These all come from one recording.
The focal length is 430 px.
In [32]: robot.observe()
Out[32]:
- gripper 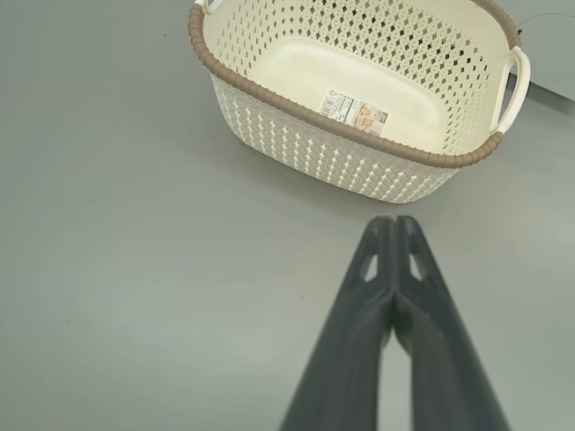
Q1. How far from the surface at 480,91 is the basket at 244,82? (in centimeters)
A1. The direct distance between the basket at 244,82 and the surface at 480,91 works out to 25.3 centimetres.

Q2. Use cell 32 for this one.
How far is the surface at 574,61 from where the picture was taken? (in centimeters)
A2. The camera is separated from the surface at 574,61 by 44.7 centimetres.

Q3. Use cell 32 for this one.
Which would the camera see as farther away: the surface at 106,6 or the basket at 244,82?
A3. Of the surface at 106,6 and the basket at 244,82, the one sitting further away is the surface at 106,6.

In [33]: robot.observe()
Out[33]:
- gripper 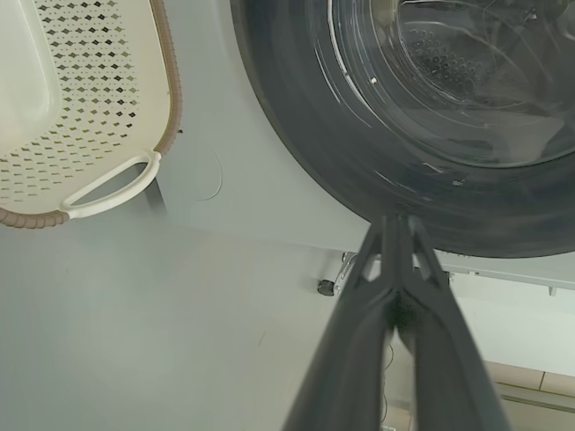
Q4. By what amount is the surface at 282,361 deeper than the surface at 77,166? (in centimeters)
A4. Behind the surface at 77,166, at a greater camera distance, sits the surface at 282,361, by 82.7 centimetres.

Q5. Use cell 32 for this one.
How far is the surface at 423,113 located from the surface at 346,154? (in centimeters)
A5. The distance separating the surface at 423,113 and the surface at 346,154 is roughly 19.7 centimetres.

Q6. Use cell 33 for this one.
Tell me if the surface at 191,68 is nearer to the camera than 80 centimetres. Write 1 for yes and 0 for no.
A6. 1

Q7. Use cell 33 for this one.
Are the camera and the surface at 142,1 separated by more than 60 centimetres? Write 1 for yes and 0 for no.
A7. 0

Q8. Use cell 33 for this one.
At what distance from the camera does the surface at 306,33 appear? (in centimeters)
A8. In camera coordinates, the surface at 306,33 has a depth of 38.8 centimetres.

